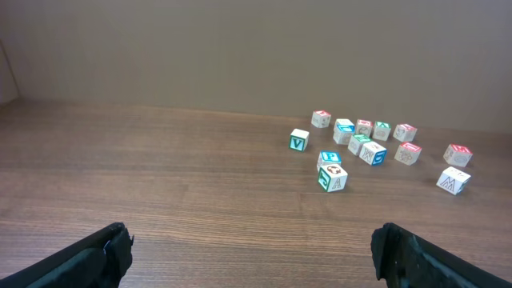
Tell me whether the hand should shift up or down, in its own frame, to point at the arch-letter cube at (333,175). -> Shift down.
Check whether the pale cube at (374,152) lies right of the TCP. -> Yes.
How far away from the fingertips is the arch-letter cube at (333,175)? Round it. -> It measures 31 cm.
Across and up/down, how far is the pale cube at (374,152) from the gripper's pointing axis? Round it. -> It's 21 cm right and 14 cm down in the gripper's frame.
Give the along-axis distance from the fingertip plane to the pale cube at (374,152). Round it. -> Around 33 cm to go.
